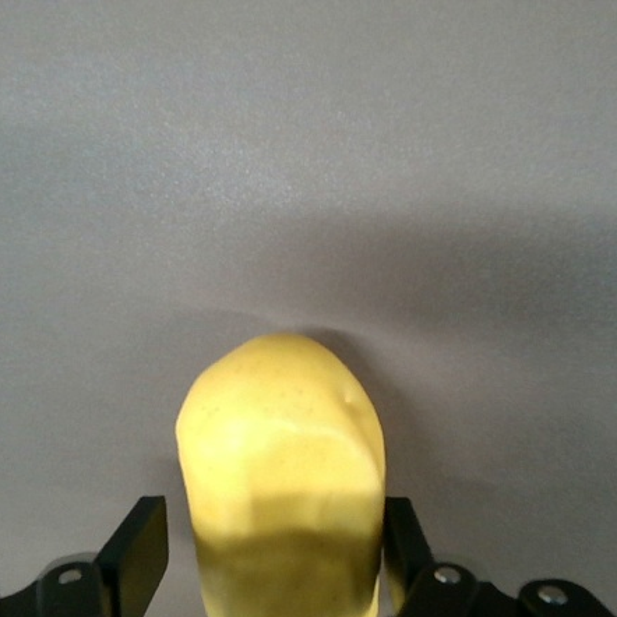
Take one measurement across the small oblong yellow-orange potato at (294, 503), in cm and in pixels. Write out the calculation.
Real span ≈ 4.7 cm
Opposite edges: (192, 520), (384, 489)
Span in the image = sqrt((384 - 192)^2 + (520 - 489)^2) = 194 px
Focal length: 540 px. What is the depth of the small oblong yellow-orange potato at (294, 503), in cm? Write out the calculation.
Distance from the camera = focal length * real span / span in the image = 540 * 4.7 / 194 = 13.1 cm
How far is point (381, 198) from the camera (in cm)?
14.8
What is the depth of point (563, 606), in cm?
10.0
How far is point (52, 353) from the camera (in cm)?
17.4
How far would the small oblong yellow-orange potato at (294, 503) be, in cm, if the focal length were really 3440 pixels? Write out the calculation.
Distance from the camera = focal length * real span / span in the image = 3440 * 4.7 / 194 = 83.3 cm
